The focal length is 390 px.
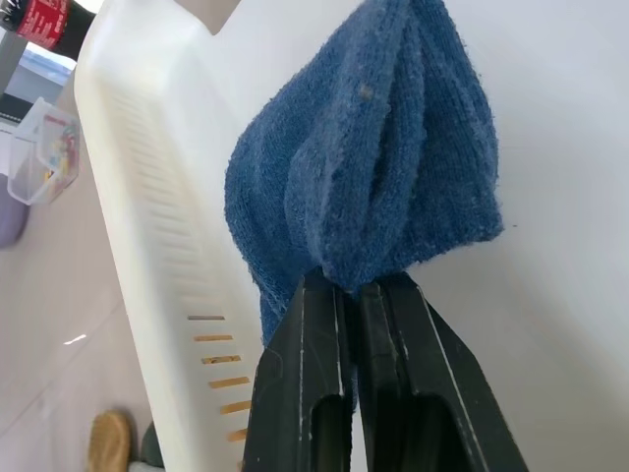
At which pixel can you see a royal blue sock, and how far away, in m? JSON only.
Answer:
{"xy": [374, 167], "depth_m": 0.073}

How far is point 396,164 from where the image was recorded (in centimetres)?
7.3

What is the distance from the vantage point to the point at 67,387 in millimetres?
376

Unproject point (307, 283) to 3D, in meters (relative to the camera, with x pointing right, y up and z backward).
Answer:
(-0.001, -0.009, -0.075)

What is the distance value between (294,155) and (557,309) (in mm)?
91

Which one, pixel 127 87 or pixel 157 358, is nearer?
pixel 157 358

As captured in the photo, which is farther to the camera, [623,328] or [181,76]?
[181,76]

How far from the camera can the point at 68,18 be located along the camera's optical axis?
1.303ft

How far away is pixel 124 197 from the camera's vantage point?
196mm

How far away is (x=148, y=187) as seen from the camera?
211 mm

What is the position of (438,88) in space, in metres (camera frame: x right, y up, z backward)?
(0.026, 0.029, -0.077)

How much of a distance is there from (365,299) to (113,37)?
263mm

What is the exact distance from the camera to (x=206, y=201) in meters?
0.227

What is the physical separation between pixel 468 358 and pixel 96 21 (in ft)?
0.944

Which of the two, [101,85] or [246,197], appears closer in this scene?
[246,197]

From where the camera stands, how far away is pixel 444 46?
8.0cm

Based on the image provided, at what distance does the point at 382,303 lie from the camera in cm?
7.0

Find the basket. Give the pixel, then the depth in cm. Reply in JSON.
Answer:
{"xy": [147, 198], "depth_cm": 20.5}

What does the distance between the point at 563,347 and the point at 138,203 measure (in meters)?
0.191
